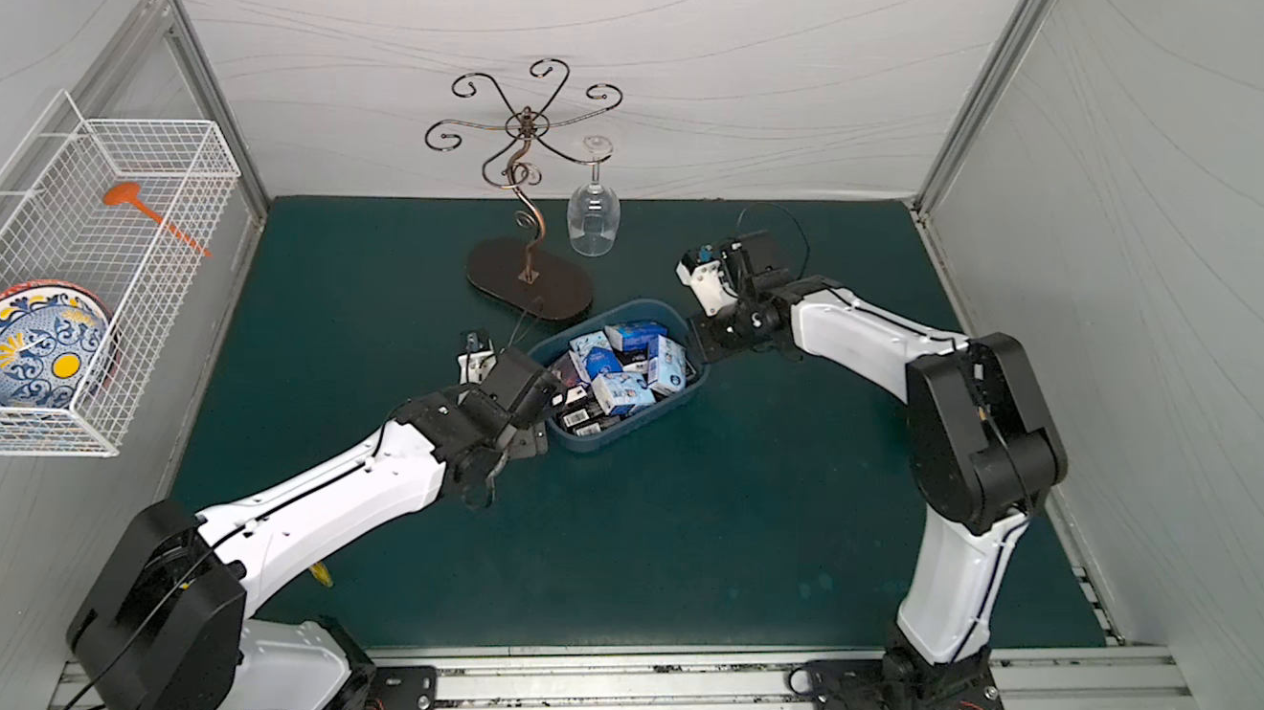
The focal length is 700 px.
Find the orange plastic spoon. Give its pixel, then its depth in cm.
(124, 192), 79.4 cm
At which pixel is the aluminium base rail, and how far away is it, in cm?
(522, 698), 76.1 cm
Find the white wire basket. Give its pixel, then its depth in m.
(52, 313), 0.631 m
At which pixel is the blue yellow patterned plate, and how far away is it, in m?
(31, 344), 0.632 m
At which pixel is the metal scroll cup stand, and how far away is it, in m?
(531, 275), 1.111 m
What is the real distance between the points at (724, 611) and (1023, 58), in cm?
87.9
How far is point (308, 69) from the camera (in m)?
1.048
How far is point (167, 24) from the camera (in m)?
0.949
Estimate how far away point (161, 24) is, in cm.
92.8
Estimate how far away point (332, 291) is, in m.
1.166
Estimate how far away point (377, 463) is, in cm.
53.8
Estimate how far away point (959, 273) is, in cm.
120.7
